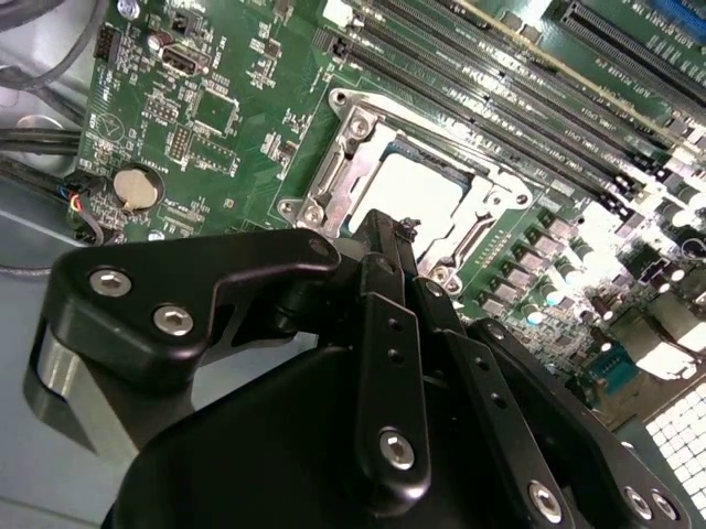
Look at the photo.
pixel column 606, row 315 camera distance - 21.9 centimetres.
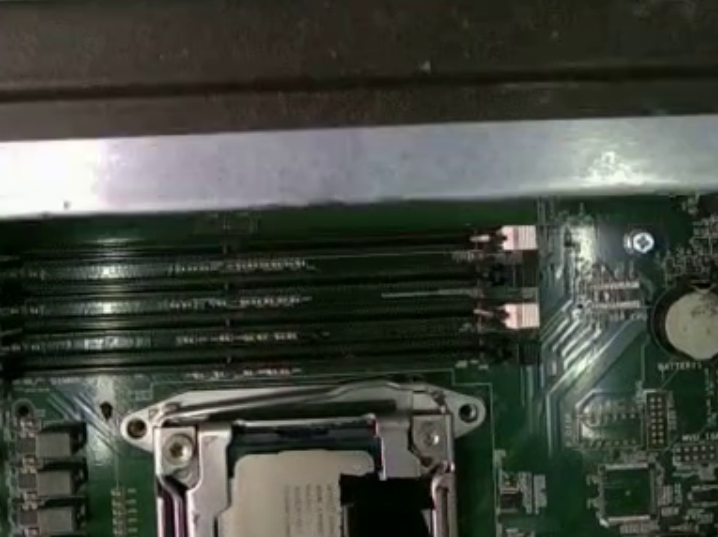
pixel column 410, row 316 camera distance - 21.2 centimetres.
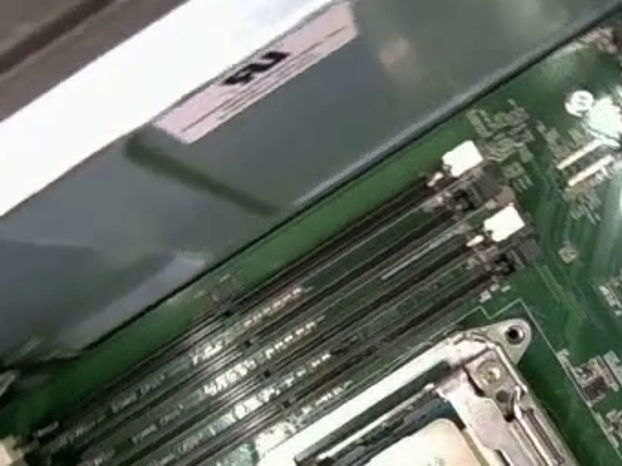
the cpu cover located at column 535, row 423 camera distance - 19.4 centimetres.
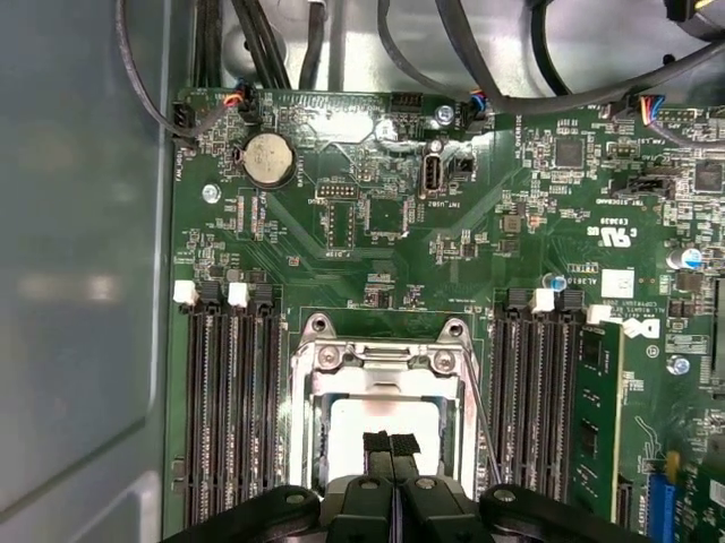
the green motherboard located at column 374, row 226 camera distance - 18.4 centimetres.
